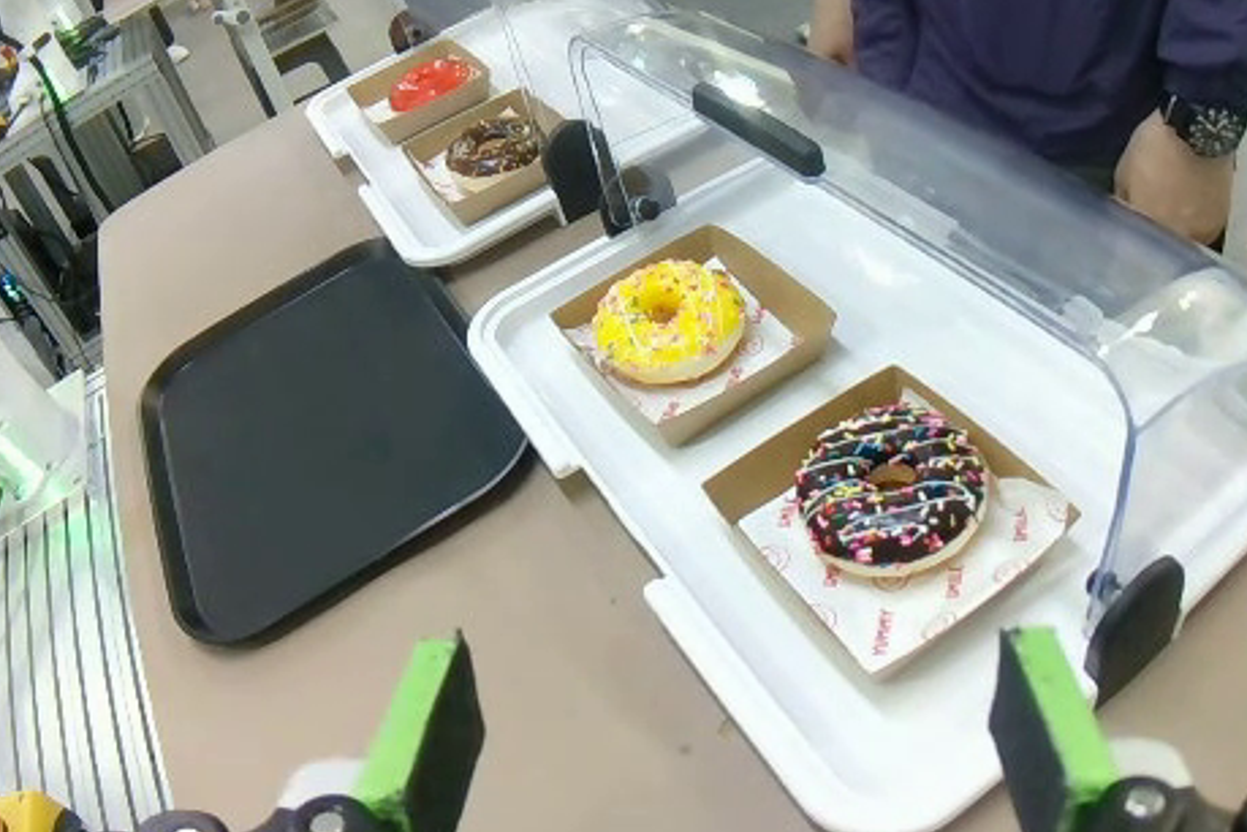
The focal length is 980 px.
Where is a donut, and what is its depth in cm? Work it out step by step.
Pixel: (892, 479)
Opposite edges: (811, 532), (974, 451)
Apparent size = sqrt((974 - 811)^2 + (532 - 451)^2) = 182 px
Physical size: about 8.8 cm
Depth = focal length * physical size / apparent size = 980 * 8.8 / 182 = 47.4 cm
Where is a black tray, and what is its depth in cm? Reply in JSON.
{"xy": [324, 425], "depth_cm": 64.8}
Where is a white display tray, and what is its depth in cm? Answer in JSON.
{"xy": [878, 757], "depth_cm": 39.3}
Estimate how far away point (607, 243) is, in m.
0.688
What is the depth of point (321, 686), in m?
0.488
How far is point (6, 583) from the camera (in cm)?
77.5
